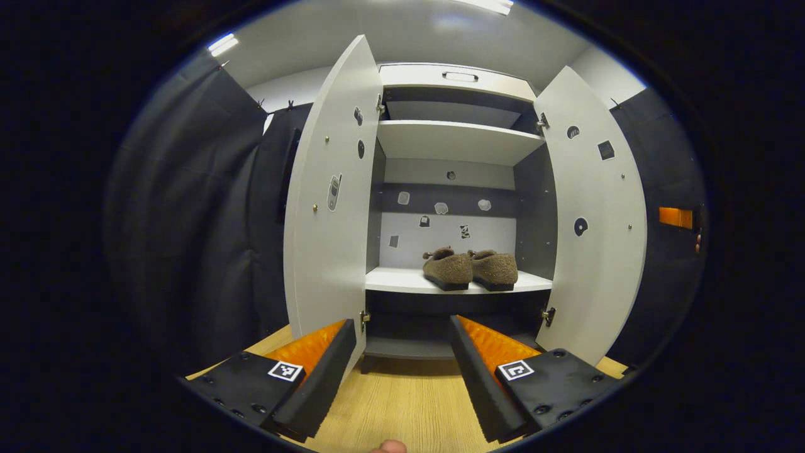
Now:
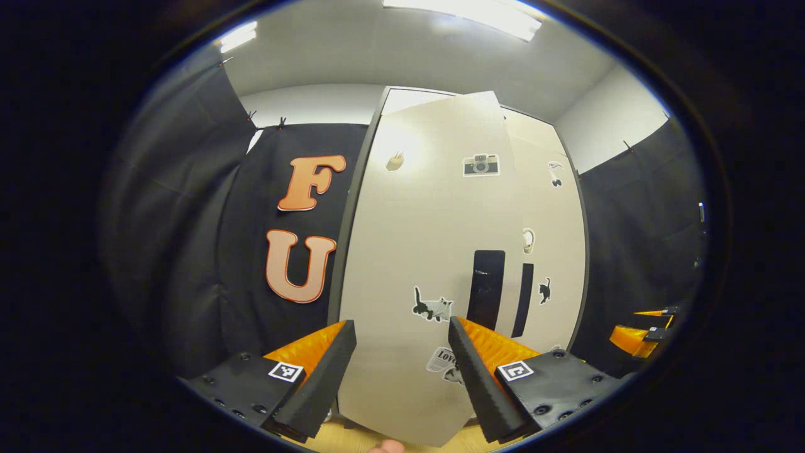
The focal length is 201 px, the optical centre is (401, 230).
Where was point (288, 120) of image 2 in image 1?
[296, 102]
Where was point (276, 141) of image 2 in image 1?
[288, 121]
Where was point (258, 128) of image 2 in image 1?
[268, 113]
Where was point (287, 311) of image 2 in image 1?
hidden
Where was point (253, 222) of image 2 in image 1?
[278, 193]
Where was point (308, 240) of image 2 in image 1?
hidden
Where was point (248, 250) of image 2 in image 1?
[275, 217]
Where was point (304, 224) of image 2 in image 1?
hidden
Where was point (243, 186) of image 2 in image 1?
[264, 163]
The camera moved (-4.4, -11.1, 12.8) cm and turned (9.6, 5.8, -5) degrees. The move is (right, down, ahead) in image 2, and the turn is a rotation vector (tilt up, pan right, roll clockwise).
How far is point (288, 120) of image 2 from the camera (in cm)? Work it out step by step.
Match in image 1: (296, 102)
Lens distortion: too large to triangulate
Estimated depth ~ 104.8 cm
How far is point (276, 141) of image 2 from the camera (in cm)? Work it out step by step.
Match in image 1: (288, 121)
Lens distortion: too large to triangulate
Estimated depth ~ 95.0 cm
